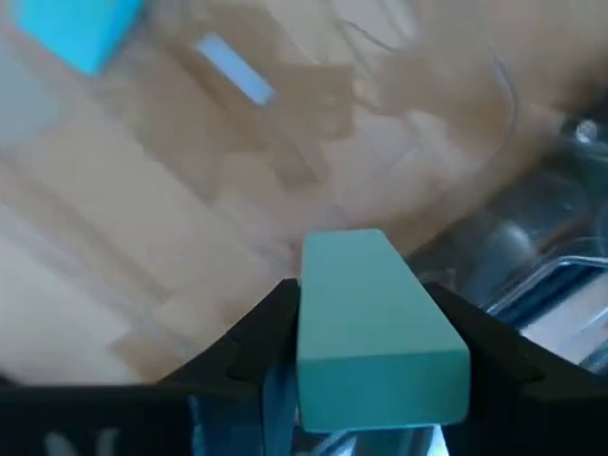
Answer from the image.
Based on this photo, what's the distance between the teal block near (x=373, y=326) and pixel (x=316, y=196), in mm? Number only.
119
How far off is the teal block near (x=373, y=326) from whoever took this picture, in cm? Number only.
7.7
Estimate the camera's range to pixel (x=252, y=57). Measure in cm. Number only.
16.5
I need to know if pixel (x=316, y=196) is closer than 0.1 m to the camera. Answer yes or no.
no
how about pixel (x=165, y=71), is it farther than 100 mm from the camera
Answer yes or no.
yes
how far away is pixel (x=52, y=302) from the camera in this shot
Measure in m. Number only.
0.197
